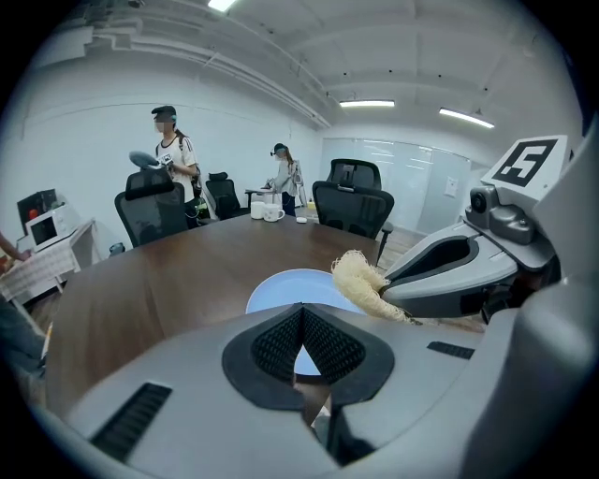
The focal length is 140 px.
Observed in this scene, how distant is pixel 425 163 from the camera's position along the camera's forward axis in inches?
130.75

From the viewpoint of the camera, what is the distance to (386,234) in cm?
113.8

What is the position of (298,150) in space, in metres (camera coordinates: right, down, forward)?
(-0.143, -2.815, 4.168)

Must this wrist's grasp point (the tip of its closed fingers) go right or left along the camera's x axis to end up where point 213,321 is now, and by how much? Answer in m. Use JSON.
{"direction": "left", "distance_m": 0.192}

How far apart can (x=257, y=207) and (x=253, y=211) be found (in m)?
0.046

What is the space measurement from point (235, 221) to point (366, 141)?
5370 mm

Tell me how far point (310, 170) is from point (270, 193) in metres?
2.791

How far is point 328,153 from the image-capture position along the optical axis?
16.576 ft

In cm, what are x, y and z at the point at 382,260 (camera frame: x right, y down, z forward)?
(144.2, 42.9, 234.8)

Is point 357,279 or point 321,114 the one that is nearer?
point 357,279

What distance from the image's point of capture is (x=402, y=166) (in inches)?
147.66

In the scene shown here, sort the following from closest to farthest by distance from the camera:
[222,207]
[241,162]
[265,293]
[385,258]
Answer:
1. [265,293]
2. [222,207]
3. [385,258]
4. [241,162]

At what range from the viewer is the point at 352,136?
14.325 ft

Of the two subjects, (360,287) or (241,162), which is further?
(241,162)

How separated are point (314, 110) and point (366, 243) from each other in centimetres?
488.1

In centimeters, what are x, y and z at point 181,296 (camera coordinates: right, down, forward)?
(-30.4, 14.9, 27.6)

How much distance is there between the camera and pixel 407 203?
12.951 ft

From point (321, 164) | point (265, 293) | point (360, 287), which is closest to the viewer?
point (360, 287)

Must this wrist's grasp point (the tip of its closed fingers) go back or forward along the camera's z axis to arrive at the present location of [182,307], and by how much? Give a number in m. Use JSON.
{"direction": "forward", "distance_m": 0.138}

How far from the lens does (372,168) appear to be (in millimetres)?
758

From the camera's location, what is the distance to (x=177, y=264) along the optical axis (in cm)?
38.0

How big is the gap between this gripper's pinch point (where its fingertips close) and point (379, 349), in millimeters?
69

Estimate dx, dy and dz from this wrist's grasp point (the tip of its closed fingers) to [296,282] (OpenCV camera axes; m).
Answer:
(-0.025, 0.070, 0.266)

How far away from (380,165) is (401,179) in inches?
33.62

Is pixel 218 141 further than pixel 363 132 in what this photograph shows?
No

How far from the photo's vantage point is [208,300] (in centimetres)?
28.5

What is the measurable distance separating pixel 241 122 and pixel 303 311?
146.81 inches
